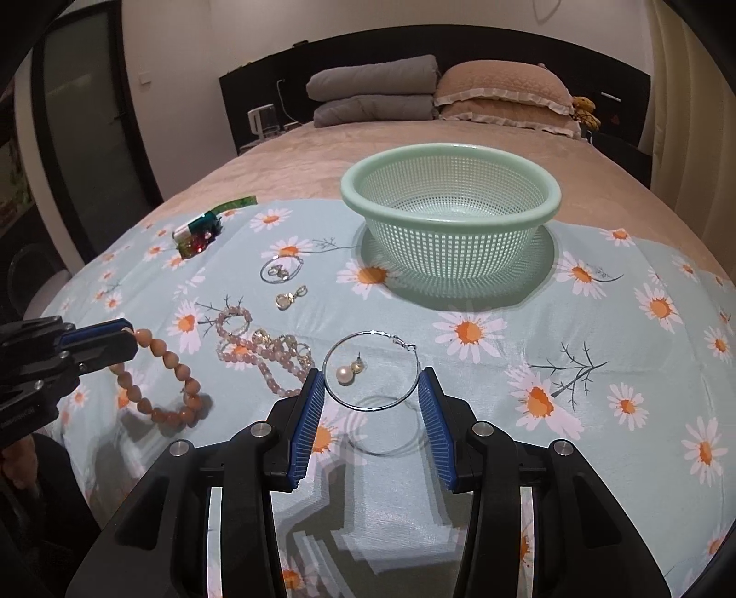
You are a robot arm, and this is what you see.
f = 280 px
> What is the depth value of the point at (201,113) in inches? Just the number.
57.5
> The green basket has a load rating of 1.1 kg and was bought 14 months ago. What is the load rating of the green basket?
1.1 kg
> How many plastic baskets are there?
There is one plastic basket.
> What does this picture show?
Two grippers hold a hoop and a beaded bracelet over a flowered cloth on a bed, with more jewellery and a plastic basket laid out on it.
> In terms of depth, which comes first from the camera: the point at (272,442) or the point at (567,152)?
point at (272,442)
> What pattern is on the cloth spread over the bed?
It has white daisies with orange centres on a pale blue background.
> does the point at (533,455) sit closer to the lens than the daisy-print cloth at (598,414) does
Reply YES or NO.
YES.
